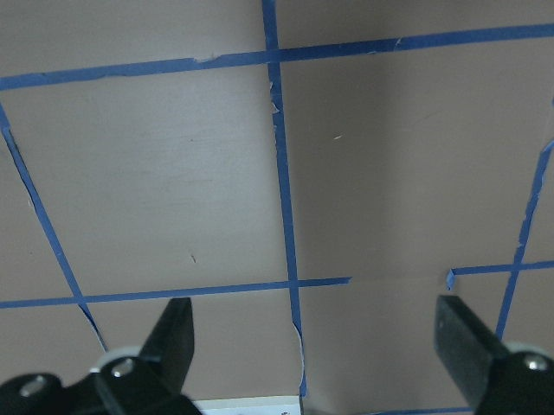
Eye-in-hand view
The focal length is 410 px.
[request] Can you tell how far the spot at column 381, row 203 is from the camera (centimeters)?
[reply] 39.2 cm.
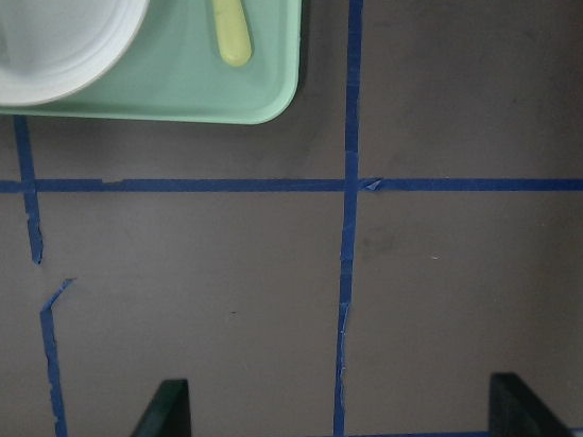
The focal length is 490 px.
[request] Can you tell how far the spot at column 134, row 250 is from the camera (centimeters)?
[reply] 38.8 cm.
